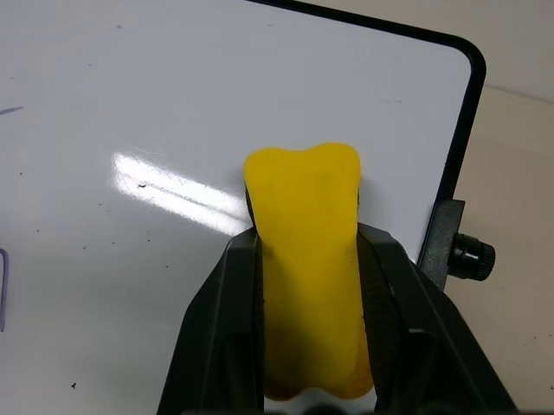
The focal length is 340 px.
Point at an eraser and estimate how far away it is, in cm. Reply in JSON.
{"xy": [305, 259], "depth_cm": 9.3}
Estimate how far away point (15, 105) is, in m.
0.14
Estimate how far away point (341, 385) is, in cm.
8.8
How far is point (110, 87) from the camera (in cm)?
14.2
